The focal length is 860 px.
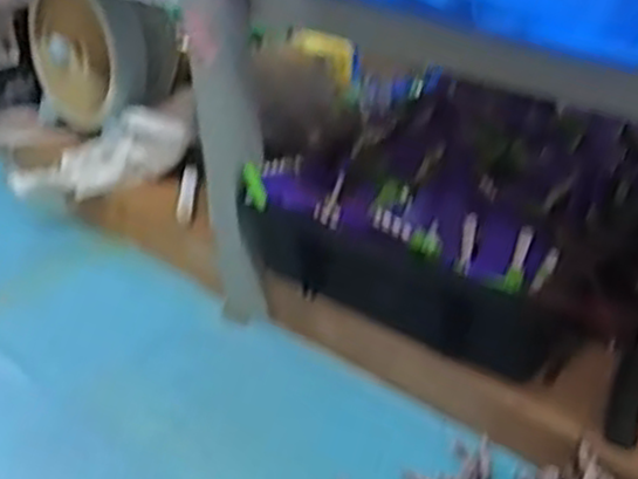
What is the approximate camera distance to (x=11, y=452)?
2.475 feet

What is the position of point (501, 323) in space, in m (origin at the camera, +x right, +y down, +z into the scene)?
(0.140, 0.064, 0.665)

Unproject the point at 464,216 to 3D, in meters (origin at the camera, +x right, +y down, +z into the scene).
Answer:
(0.120, -0.020, 0.709)

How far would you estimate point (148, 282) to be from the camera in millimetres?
948

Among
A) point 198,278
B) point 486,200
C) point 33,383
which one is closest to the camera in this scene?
point 486,200

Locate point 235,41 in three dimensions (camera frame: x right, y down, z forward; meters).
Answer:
(-0.072, -0.172, 0.740)

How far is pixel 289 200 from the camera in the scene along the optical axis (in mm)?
748

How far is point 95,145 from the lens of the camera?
107.2cm

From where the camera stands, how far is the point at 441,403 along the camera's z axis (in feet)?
2.397

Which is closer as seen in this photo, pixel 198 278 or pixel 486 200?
pixel 486 200

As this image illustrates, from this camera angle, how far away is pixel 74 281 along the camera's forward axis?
0.967 meters

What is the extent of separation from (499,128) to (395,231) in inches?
6.91

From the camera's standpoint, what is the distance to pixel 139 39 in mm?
1045

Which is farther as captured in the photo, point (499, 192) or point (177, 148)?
point (177, 148)

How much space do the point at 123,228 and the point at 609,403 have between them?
587 mm

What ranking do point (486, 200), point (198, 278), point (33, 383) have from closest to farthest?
point (486, 200)
point (33, 383)
point (198, 278)

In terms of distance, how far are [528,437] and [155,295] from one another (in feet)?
1.423

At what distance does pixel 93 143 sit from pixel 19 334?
0.923 ft

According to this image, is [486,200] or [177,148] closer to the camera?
[486,200]

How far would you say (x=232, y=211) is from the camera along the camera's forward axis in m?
0.799

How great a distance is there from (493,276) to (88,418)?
1.241 feet

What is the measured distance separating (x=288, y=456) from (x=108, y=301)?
31.1 cm

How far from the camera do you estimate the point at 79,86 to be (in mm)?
1101
